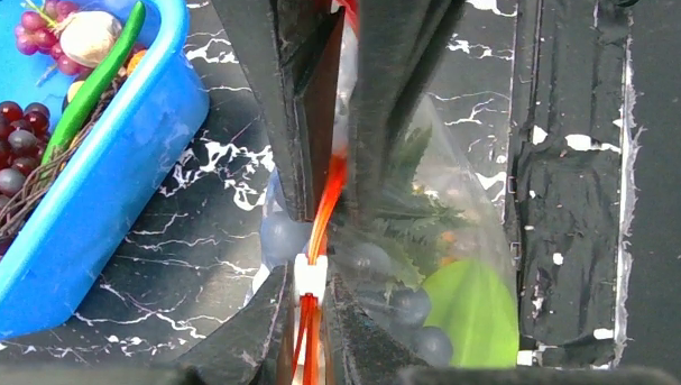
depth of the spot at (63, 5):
43.7 centimeters.
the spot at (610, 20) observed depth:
39.1 centimeters.
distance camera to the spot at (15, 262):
28.3 centimeters.
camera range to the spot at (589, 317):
34.0 centimeters.
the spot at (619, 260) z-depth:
34.4 centimeters.
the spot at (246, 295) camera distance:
38.0 centimeters.
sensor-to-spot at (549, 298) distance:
34.8 centimeters.
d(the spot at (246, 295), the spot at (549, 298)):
22.6 centimeters.
